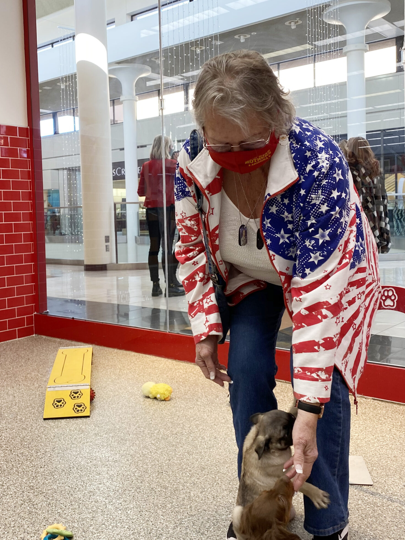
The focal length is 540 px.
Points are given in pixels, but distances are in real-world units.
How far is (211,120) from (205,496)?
1308mm

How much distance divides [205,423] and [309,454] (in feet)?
4.64

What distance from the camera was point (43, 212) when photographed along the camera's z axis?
4468 millimetres

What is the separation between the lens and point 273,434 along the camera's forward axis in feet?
4.20

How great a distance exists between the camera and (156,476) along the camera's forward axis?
2015 mm

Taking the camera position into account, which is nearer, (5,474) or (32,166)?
(5,474)

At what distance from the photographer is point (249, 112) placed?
1155mm

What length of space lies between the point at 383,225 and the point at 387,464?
1181 millimetres

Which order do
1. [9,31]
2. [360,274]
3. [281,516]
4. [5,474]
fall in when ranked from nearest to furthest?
[281,516], [360,274], [5,474], [9,31]

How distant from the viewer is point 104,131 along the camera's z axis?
153 inches

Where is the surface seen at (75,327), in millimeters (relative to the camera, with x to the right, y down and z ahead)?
(-1012, 460, 4244)

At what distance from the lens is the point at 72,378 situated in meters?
2.89

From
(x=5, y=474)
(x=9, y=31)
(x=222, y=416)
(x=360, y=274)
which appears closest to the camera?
(x=360, y=274)

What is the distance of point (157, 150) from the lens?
12.0ft

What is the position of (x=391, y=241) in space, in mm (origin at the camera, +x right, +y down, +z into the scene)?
(948, -143, 2753)

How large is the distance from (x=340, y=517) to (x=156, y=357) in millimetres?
2422

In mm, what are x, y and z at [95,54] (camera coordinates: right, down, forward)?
(-780, -1566, 3943)

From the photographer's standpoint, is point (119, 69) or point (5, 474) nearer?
point (5, 474)

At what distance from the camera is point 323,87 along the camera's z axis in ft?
9.34

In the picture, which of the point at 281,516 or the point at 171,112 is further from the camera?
the point at 171,112

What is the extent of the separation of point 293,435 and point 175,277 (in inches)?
103

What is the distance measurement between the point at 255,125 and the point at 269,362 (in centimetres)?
63

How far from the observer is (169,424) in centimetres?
252
